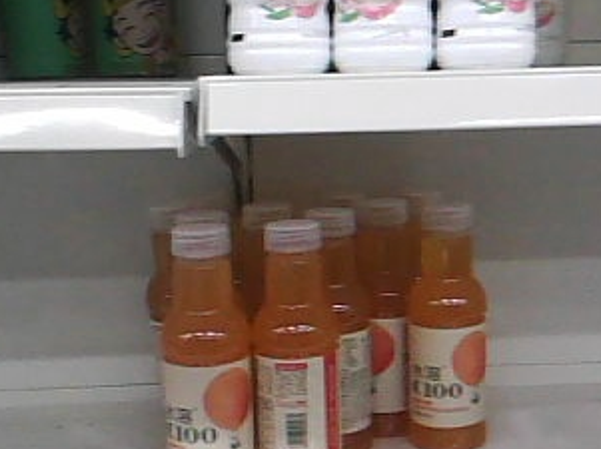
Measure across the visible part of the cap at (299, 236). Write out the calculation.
Physical size ≈ 3.7 cm
Opposite edges: (266, 236), (320, 236)
Size in the image = 320 - 266 = 54 px
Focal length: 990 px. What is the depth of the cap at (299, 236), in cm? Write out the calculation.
Distance = focal length * physical size / size in the image = 990 * 3.7 / 54 = 67.8 cm
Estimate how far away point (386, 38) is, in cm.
60.1
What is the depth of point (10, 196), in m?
0.872
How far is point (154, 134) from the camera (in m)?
0.524
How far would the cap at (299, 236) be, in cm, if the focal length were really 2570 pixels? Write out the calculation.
Distance = focal length * physical size / size in the image = 2570 * 3.7 / 54 = 176.1 cm
